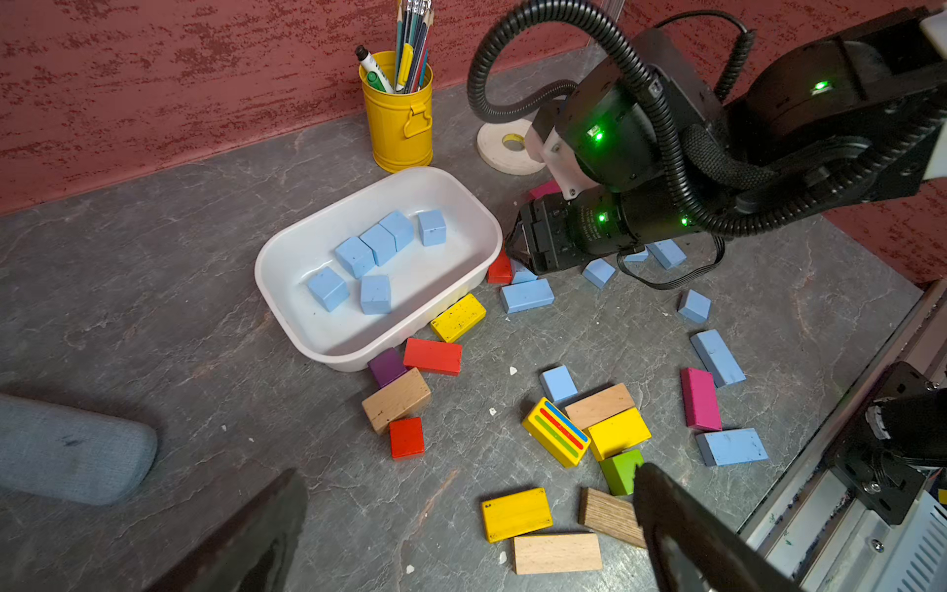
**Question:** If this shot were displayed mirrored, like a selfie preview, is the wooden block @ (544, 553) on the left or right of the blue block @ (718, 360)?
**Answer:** Right.

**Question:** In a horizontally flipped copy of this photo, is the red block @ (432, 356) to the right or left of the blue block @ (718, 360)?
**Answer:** Right.

